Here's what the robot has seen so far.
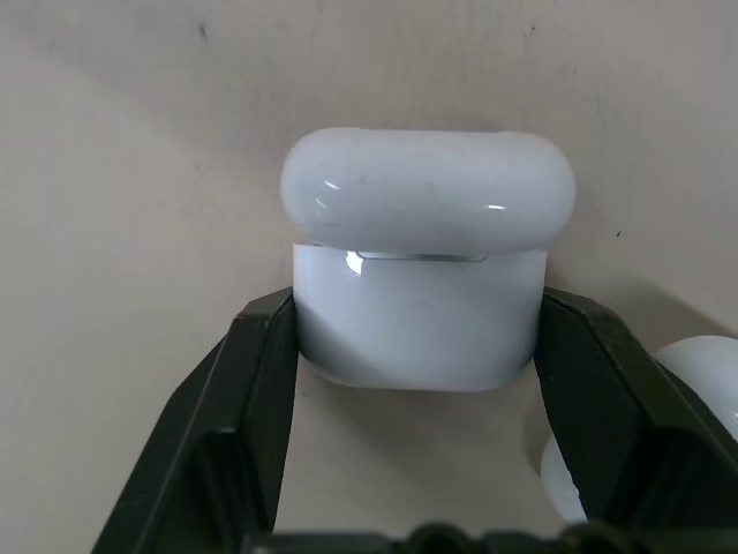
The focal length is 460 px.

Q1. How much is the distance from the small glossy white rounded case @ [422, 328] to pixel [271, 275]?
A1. 3 cm

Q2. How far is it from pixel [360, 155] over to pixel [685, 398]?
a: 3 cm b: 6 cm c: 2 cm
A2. b

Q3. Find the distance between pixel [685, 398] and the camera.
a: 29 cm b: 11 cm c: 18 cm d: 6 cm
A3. d

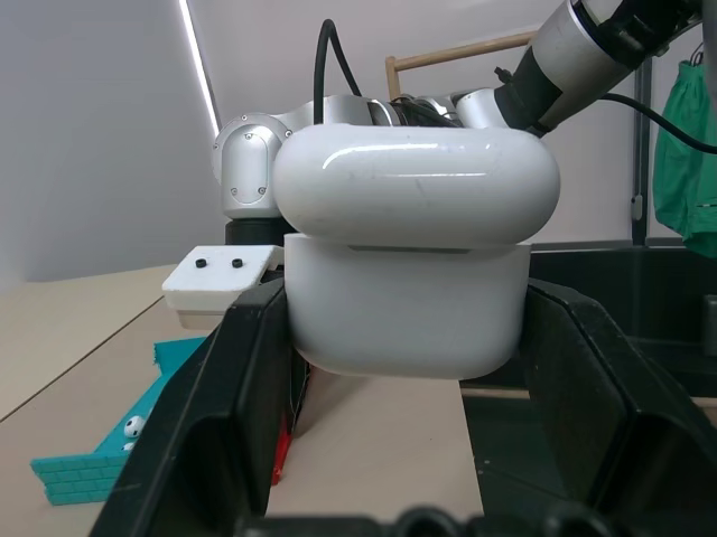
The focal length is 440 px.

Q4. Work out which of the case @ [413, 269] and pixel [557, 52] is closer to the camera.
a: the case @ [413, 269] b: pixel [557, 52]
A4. a

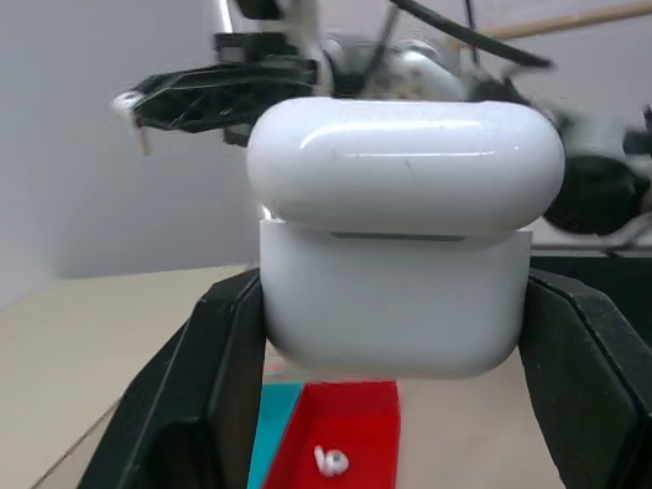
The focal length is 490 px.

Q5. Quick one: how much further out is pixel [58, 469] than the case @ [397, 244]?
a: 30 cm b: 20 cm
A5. a

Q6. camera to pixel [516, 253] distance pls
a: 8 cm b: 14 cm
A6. a

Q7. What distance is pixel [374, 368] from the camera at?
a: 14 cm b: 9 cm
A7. b

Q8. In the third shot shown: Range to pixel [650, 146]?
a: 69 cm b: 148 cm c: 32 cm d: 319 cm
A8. c

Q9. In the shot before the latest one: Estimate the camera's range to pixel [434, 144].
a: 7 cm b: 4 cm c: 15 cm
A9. a

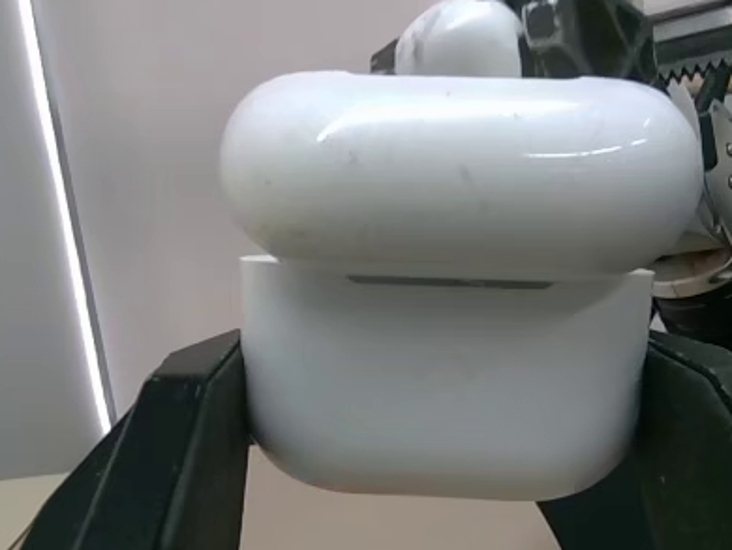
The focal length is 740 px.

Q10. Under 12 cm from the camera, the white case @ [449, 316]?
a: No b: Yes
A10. b

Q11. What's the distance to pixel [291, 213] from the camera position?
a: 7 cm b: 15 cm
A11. a

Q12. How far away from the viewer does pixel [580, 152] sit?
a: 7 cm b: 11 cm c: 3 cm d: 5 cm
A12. a

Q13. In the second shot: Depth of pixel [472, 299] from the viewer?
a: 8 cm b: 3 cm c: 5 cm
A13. a

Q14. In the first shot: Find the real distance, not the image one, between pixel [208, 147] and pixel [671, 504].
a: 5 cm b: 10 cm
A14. b

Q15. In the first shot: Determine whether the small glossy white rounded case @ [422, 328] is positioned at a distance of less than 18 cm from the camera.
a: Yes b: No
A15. a

